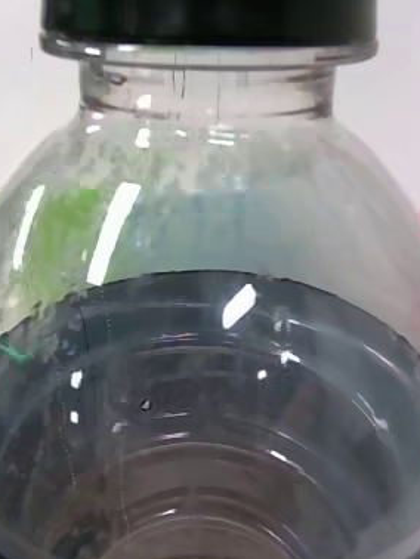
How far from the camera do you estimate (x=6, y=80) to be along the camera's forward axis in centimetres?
83.6

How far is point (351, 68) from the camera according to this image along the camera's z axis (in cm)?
50.0

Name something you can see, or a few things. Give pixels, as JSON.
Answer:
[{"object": "PET bottle", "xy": [207, 451]}]

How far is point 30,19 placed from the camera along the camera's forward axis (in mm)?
754

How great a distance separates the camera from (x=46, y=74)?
0.768 metres

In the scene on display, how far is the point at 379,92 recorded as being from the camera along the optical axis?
1.609ft

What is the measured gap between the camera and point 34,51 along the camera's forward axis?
76.8cm
